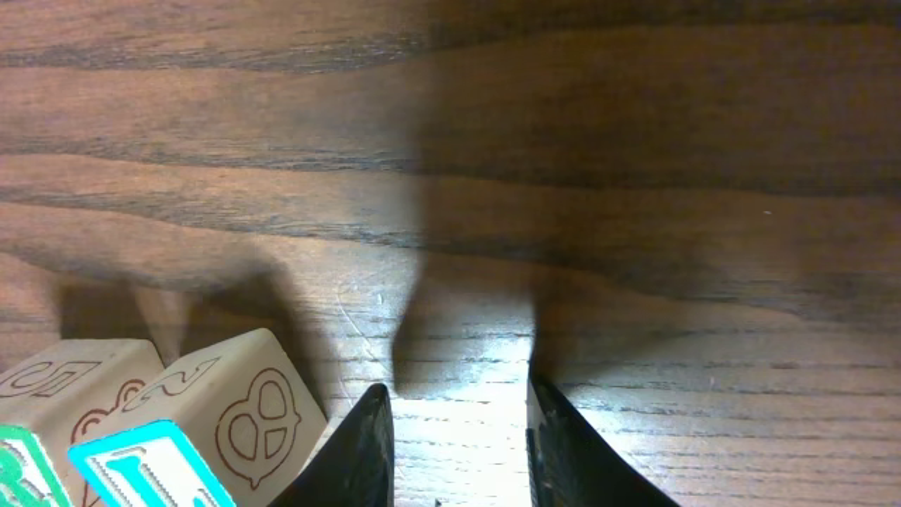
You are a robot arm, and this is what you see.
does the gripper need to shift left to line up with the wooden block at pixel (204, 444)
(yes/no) yes
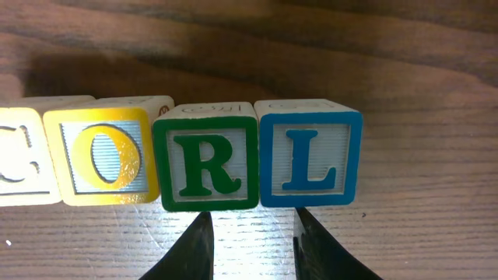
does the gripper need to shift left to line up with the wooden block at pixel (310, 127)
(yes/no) no
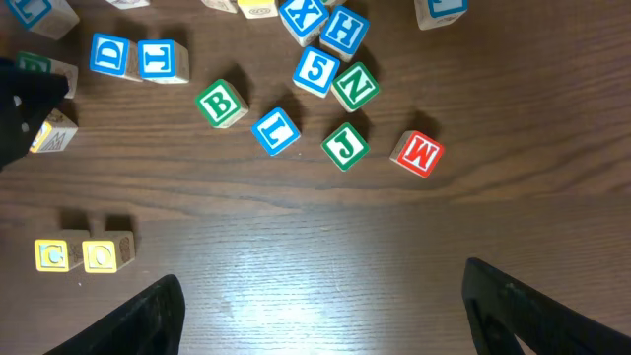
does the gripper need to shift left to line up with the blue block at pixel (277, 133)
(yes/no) yes
